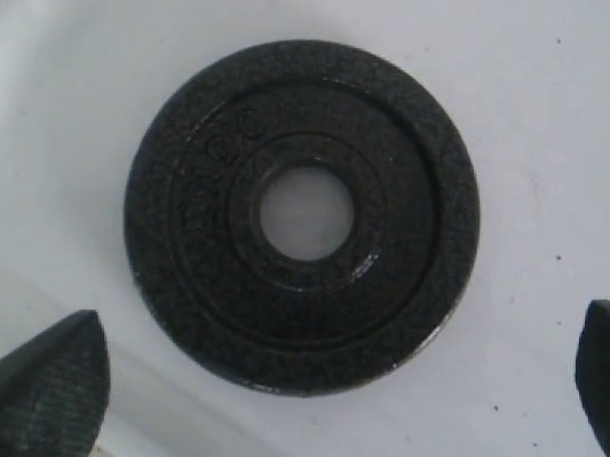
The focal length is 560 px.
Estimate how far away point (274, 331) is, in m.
0.14
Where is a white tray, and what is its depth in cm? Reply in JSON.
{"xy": [576, 115], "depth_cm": 16.8}
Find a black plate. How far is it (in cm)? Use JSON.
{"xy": [303, 214], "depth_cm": 15.3}
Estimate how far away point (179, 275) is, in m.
0.14
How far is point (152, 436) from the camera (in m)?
0.15
